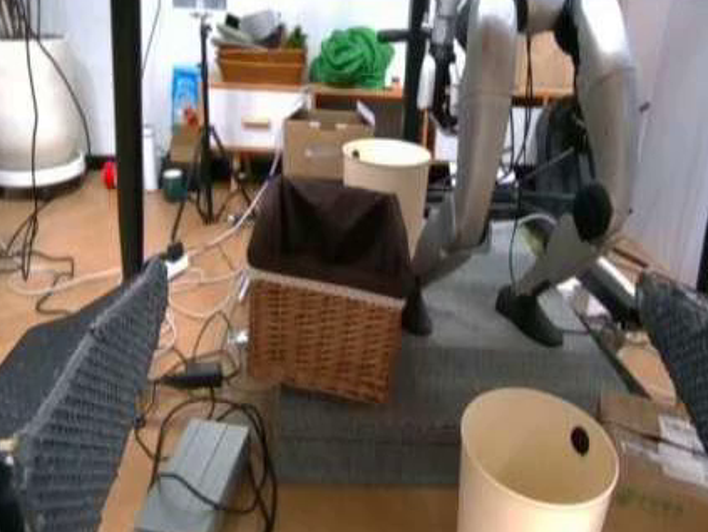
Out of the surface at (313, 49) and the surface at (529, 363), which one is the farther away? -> the surface at (313, 49)
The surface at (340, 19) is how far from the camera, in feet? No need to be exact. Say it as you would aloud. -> nine feet
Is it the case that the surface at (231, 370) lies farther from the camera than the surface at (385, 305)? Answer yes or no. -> yes
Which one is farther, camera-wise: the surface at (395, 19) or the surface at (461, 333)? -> the surface at (395, 19)
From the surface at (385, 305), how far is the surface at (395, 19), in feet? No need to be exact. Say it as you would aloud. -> six feet
